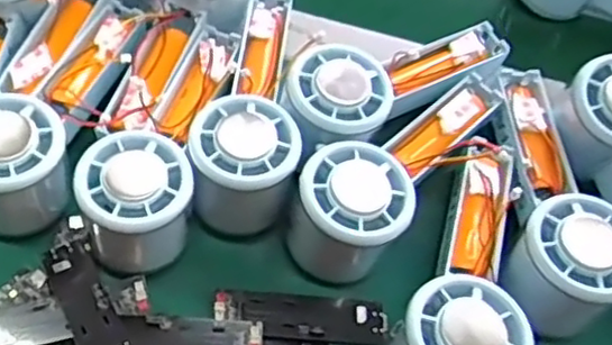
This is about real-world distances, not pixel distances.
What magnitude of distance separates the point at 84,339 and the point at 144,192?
79 mm

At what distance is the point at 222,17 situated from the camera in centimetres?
44.1

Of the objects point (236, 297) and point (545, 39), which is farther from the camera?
point (545, 39)

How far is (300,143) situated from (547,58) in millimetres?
281

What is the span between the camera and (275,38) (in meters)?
0.431

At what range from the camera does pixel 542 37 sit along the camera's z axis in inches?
21.82

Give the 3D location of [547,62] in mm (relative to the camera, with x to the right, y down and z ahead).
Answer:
(186, -86, 573)

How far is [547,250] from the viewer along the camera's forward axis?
36.6 centimetres

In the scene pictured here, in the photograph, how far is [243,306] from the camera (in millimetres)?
381

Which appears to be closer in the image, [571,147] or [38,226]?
[38,226]

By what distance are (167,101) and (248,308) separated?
123mm

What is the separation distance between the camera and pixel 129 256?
0.371 meters

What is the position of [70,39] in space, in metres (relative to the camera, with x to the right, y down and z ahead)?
(-0.139, -0.078, 0.413)

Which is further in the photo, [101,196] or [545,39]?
[545,39]

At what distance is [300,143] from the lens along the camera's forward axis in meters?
0.372

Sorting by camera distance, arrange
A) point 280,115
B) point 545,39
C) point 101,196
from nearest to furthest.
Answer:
point 101,196 → point 280,115 → point 545,39

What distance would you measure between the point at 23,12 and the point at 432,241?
0.274 meters

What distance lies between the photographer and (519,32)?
1.817 ft

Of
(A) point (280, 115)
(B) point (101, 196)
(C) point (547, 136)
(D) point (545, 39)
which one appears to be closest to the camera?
(B) point (101, 196)

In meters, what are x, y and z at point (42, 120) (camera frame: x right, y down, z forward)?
(-0.136, -0.027, 0.360)

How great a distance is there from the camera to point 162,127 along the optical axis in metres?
0.389

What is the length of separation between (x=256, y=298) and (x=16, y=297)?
12.5cm

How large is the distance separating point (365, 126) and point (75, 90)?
6.29 inches
